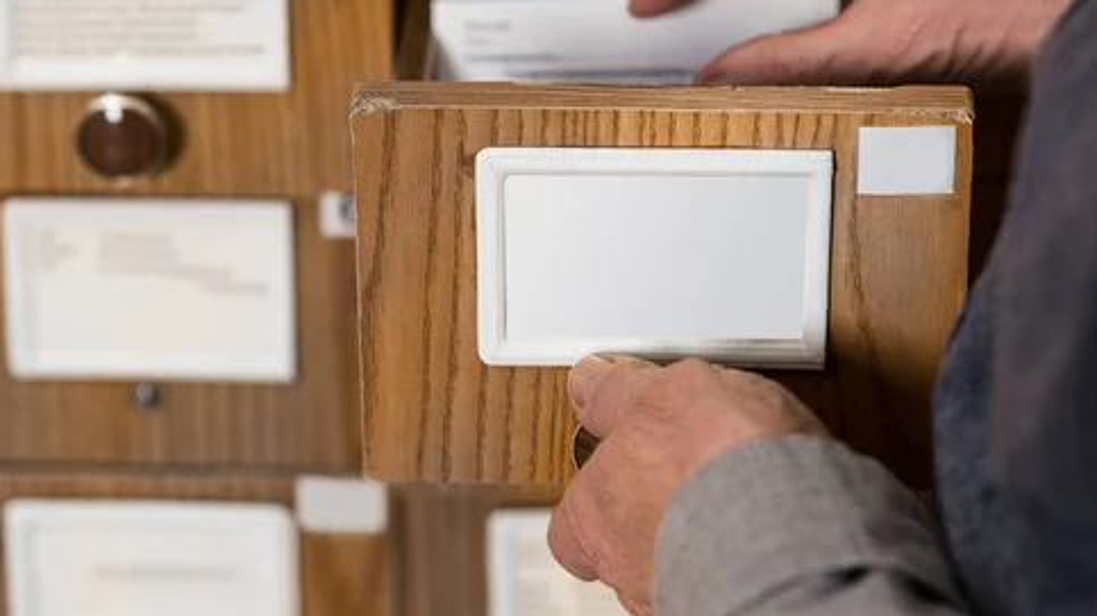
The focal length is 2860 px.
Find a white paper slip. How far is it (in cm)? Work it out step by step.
Pixel: (609, 32)
Opposite edges: (437, 46), (836, 10)
Span in the image = √((836 − 437)² + (46 − 10)²) = 401 px
Actual span ≈ 13.3 cm
Distance = focal length × actual span / span in the image = 2860 × 13.3 / 401 = 94.9 cm
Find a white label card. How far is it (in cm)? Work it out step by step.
Pixel: (650, 253)
Opposite edges: (478, 253), (827, 257)
Span in the image = √((827 − 478)² + (257 − 253)²) = 349 px
Actual span ≈ 10.0 cm
Distance = focal length × actual span / span in the image = 2860 × 10.0 / 349 = 81.9 cm
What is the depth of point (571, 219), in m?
0.815
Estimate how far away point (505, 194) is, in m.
0.813
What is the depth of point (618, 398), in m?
0.799
